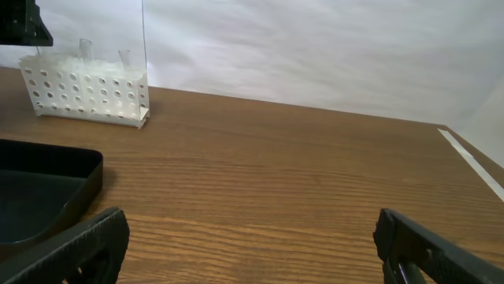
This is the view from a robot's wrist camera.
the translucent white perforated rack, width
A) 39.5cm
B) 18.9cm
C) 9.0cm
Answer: C)
